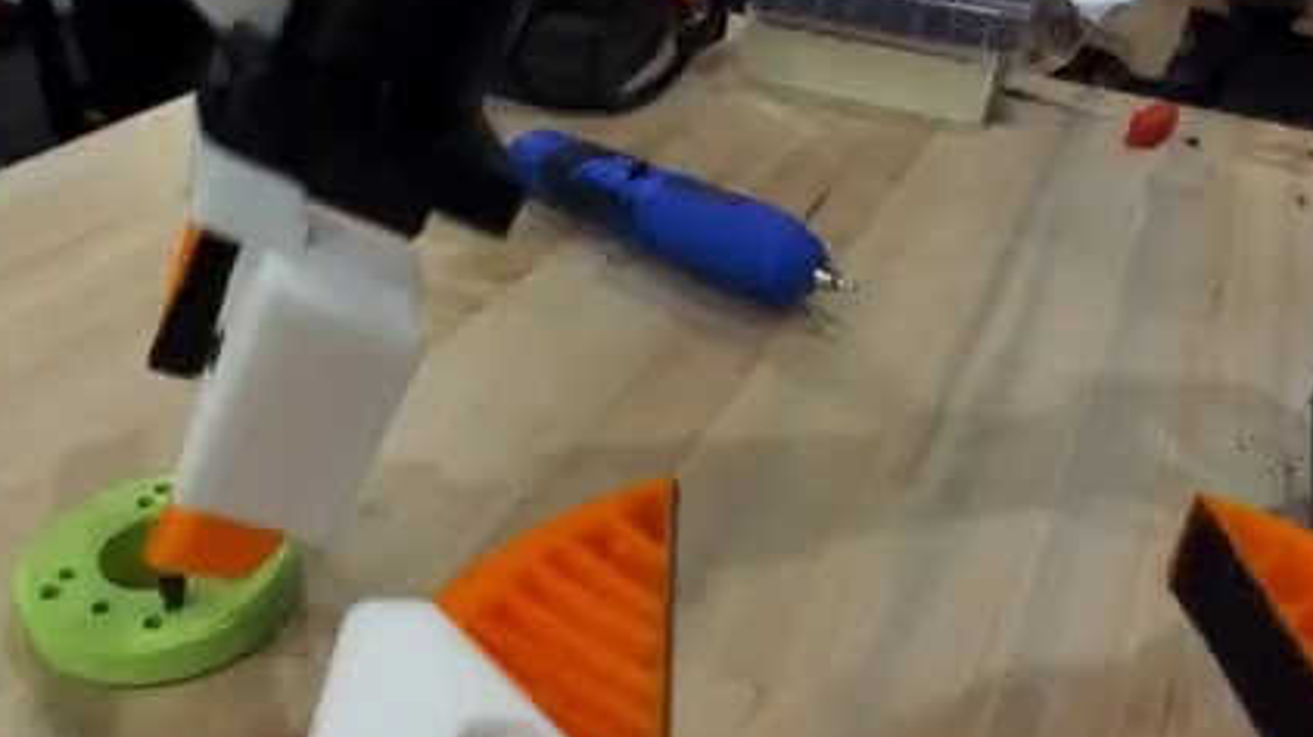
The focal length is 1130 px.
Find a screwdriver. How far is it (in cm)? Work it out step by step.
Location: (729, 237)
Endpoints: (664, 261), (696, 180)
Size in the image = √((696 - 664)² + (261 - 180)²) = 87 px
Physical size ≈ 4.4 cm
Distance from the camera = focal length · physical size / size in the image = 1130 · 4.4 / 87 = 57.1 cm
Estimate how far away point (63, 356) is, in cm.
50.9
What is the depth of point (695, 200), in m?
0.583
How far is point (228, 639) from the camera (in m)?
0.366
